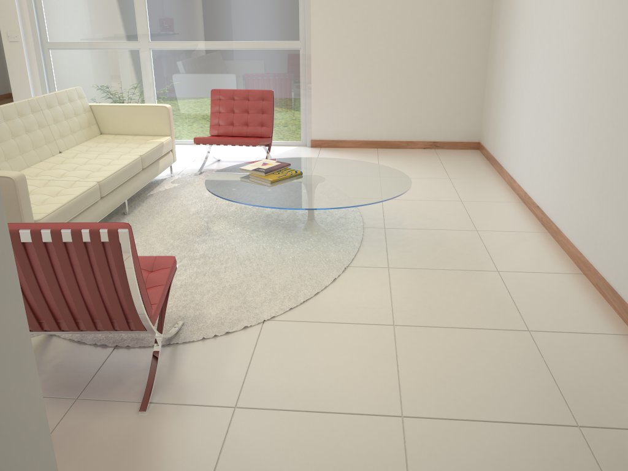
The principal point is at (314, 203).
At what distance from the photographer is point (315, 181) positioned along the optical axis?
4013 millimetres

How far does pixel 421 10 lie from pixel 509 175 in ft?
7.37

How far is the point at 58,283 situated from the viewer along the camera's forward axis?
2.19 meters

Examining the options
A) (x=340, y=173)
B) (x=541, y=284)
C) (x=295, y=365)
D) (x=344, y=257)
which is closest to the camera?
(x=295, y=365)

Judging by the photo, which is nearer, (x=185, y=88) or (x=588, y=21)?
(x=588, y=21)

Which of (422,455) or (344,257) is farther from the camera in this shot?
(344,257)

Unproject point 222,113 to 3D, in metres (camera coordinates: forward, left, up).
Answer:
(5.90, 1.00, 0.98)

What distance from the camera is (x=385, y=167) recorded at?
4.37m

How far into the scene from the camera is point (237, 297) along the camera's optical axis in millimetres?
3166

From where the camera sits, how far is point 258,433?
215cm

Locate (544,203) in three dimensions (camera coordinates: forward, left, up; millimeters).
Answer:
(4247, -1801, 1)

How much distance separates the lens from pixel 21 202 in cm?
304

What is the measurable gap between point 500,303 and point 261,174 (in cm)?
192

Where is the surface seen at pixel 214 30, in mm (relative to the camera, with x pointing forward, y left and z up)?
(6511, 1188, 2068)

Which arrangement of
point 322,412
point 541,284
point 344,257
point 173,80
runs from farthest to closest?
1. point 173,80
2. point 344,257
3. point 541,284
4. point 322,412

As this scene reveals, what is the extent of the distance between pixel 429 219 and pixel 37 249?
3045 millimetres

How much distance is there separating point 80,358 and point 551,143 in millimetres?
3508

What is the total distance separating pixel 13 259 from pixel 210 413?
168 cm

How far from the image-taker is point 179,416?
2.25 meters

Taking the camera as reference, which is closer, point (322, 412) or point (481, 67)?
point (322, 412)

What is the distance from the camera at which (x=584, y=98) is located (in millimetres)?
3518

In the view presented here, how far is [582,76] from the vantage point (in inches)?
140

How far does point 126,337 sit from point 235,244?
1.25 meters
